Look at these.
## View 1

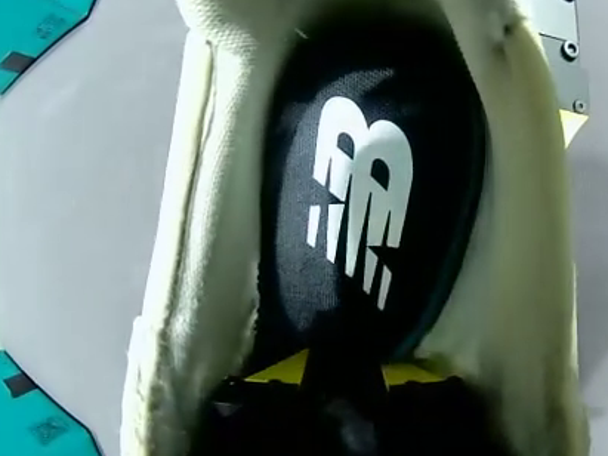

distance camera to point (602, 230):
9.4 cm
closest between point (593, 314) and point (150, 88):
point (593, 314)
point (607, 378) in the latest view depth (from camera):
9.1 cm
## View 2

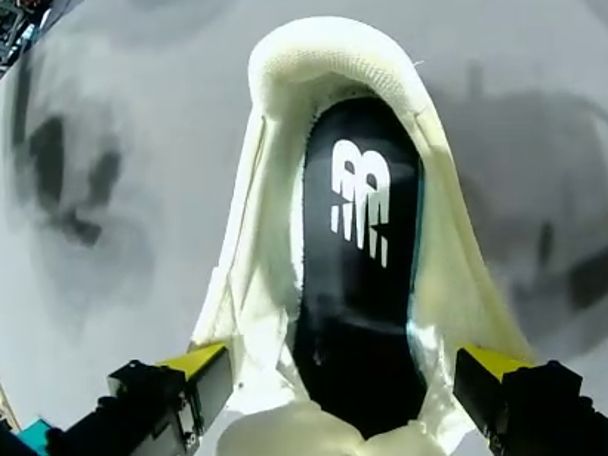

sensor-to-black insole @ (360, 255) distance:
15.0 cm
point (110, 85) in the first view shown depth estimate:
17.7 cm
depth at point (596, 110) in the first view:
9.2 cm
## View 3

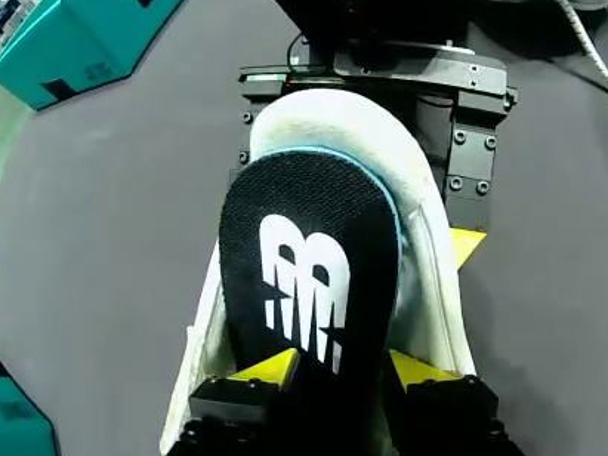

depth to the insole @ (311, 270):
9.5 cm
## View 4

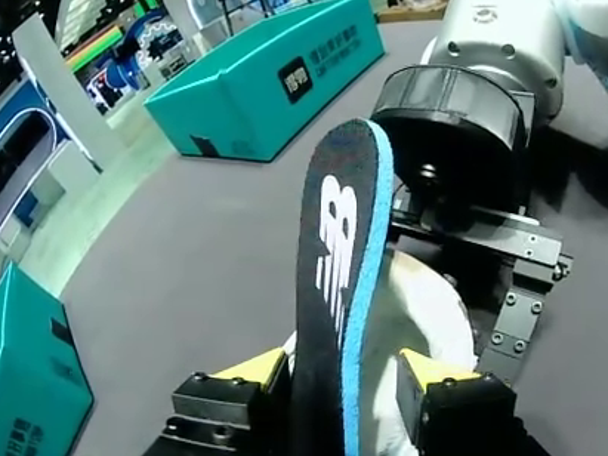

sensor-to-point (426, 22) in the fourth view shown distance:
64.4 cm
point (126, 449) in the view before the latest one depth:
18.2 cm
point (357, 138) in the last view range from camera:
9.9 cm
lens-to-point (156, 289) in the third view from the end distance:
22.7 cm
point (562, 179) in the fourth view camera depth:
21.6 cm
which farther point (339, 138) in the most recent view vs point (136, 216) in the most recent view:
point (136, 216) in the most recent view
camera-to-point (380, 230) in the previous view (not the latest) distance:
9.0 cm
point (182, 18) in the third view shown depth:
31.4 cm
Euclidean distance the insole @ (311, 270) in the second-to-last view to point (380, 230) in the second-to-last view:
2.4 cm
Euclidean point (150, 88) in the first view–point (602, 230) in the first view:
25.8 cm
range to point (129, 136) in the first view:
16.9 cm
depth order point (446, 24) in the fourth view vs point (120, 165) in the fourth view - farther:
point (120, 165) in the fourth view
